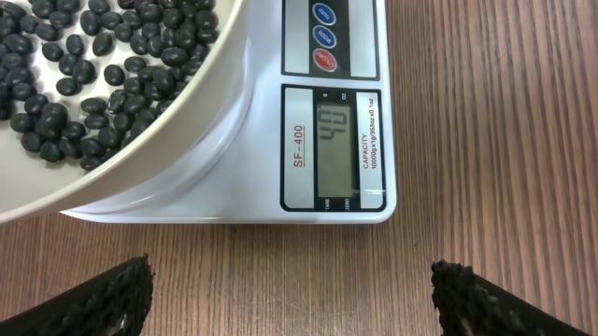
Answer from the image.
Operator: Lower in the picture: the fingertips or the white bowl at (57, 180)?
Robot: the fingertips
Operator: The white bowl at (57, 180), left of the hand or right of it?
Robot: left
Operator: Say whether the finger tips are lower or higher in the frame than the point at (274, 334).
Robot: higher
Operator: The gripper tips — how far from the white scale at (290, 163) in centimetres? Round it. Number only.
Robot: 7
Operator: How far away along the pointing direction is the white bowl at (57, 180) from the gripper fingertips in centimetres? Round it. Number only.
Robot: 4
